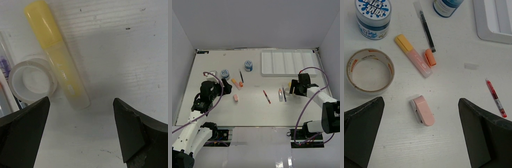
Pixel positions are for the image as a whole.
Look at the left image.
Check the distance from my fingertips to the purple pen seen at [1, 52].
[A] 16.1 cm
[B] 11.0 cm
B

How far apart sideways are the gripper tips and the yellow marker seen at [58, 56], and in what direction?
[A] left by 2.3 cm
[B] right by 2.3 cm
A

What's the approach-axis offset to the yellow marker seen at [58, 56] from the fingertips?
3.3 cm

